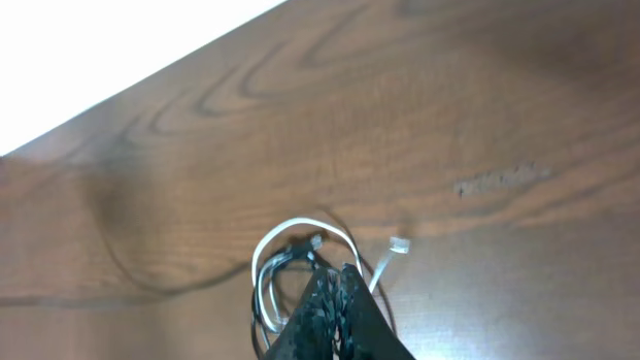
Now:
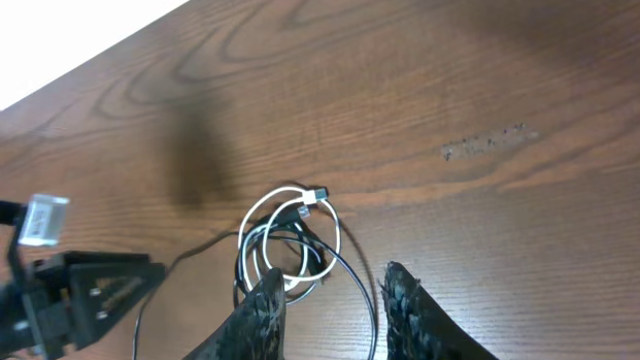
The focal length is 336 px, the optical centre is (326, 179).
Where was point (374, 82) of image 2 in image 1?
[388, 118]
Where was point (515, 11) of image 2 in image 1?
[524, 54]
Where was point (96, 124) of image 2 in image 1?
[121, 153]
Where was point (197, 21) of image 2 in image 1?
[220, 58]
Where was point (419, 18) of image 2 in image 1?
[432, 59]
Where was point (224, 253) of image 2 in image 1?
[240, 282]
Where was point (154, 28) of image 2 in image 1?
[179, 64]
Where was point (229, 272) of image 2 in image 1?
[246, 305]
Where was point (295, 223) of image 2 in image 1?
[310, 254]
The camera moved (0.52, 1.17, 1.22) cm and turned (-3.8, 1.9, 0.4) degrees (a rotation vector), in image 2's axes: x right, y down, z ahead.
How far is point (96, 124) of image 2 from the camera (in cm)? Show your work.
In image 1: (121, 153)
Lens distortion: small
With the camera's turn undone = (121, 153) rotated by (3.8, -1.9, -0.4) degrees = (104, 131)
Parallax in x = 104 − 96 = 8 px, too small to triangulate
Depth ≈ 57.7 cm
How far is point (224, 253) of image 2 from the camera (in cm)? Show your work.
In image 1: (240, 282)
Lens distortion: small
With the camera's turn undone = (240, 282) rotated by (3.8, -1.9, -0.4) degrees = (230, 260)
Parallax in y = 260 − 253 = 7 px, too small to triangulate
Depth ≈ 43.8 cm
